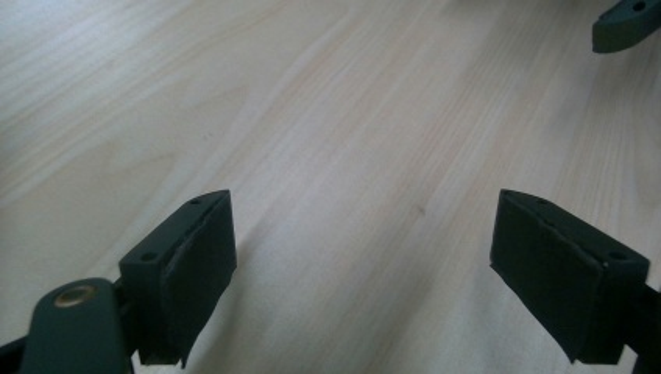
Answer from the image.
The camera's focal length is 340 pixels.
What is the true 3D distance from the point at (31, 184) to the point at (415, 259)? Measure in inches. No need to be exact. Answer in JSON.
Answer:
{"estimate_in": 5}
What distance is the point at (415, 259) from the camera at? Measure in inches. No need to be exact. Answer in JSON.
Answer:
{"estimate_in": 5}
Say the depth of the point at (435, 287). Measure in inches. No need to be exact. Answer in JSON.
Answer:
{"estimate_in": 5}
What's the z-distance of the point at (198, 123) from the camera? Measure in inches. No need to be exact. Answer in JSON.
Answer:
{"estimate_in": 5}
